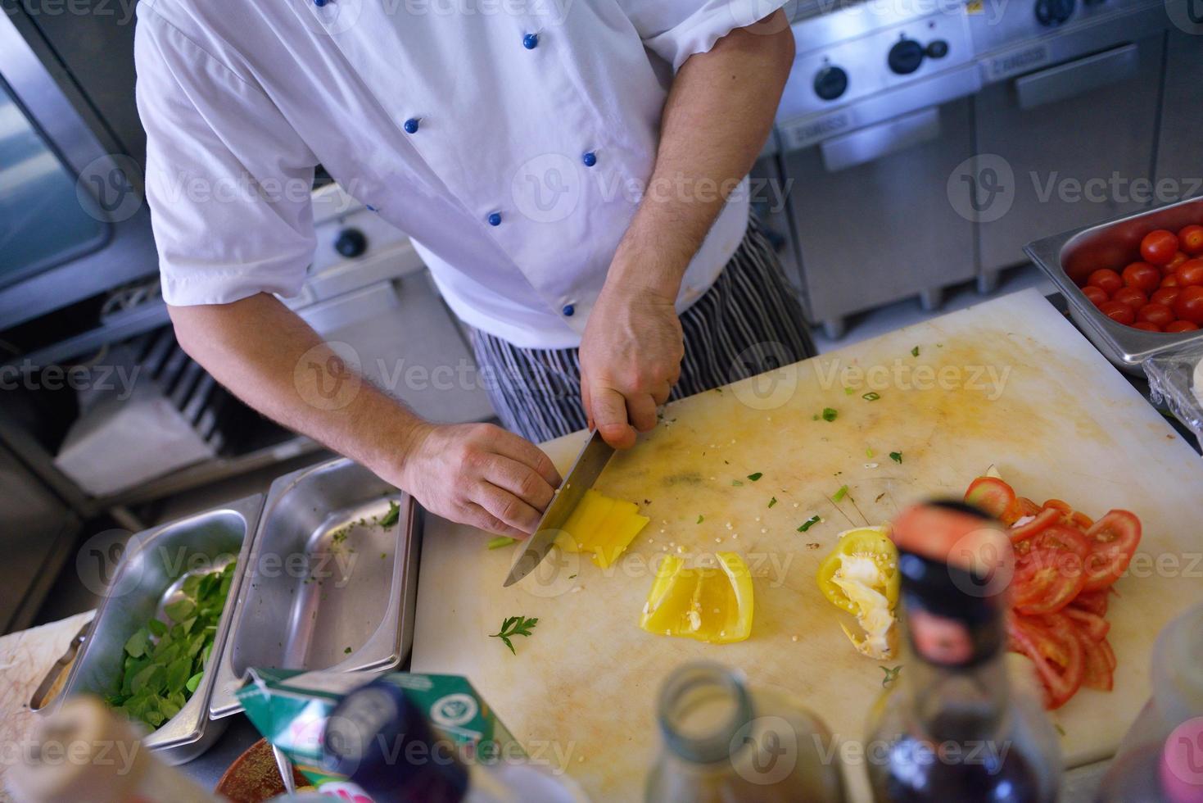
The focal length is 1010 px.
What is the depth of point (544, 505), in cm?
85.1
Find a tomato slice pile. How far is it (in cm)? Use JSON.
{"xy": [1061, 585], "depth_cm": 66.5}
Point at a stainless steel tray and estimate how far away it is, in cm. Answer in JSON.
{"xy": [148, 600], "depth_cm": 102.0}
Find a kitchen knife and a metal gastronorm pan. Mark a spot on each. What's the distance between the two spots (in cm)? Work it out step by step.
Kitchen knife: at (562, 505), depth ≈ 85.0 cm
Metal gastronorm pan: at (325, 580), depth ≈ 98.0 cm
Difference across the image ≈ 25.1 cm
Depth difference = 98.0 - 85.0 = 13.0 cm
Distance = √(difference across the image² + depth difference²) = √(25.1² + 13.0²) = 28.3 cm
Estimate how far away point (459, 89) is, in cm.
89.7
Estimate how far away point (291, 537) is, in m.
1.01
